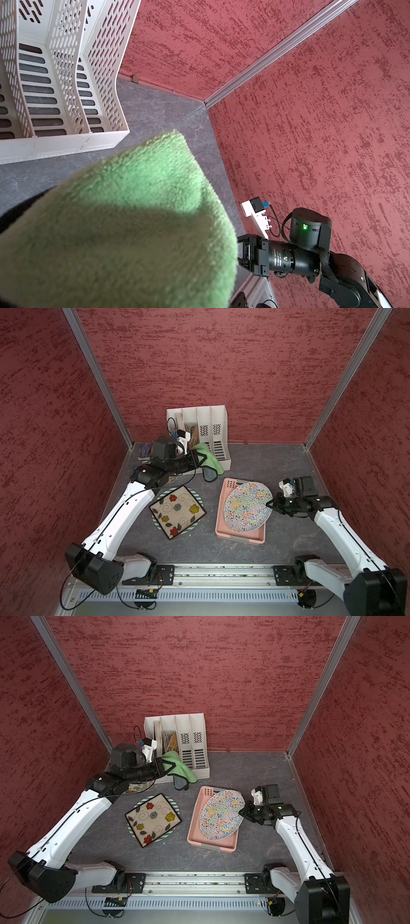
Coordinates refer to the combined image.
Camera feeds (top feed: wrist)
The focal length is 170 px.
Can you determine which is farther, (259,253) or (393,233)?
(393,233)

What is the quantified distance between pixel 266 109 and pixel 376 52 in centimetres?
34.6

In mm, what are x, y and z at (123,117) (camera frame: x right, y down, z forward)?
(-186, -77, 379)

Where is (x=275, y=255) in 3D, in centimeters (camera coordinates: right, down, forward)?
(14.4, 19.6, 36.9)

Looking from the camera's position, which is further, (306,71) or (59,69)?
(306,71)

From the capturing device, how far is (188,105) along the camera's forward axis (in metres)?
0.750

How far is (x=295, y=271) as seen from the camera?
371 millimetres

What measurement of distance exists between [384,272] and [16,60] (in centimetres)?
102.3

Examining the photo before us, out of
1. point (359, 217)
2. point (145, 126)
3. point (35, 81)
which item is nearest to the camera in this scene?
point (35, 81)

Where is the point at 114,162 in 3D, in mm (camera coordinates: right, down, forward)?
(-35, 3, 64)

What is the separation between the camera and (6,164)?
0.273 meters

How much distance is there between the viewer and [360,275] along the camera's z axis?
1.112 feet

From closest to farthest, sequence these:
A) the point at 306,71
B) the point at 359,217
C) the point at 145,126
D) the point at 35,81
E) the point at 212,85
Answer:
the point at 35,81 → the point at 145,126 → the point at 359,217 → the point at 306,71 → the point at 212,85

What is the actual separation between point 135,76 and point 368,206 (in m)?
0.860

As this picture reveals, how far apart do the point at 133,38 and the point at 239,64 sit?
1.434 ft

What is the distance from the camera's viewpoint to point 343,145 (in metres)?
0.616

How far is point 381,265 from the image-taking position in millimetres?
570

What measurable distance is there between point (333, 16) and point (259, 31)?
25.6 centimetres

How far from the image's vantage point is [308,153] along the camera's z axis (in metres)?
0.675

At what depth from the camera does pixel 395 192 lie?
54.8 centimetres

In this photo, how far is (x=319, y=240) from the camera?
0.357 meters

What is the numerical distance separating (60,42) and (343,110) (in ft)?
2.684

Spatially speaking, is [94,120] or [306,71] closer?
[94,120]
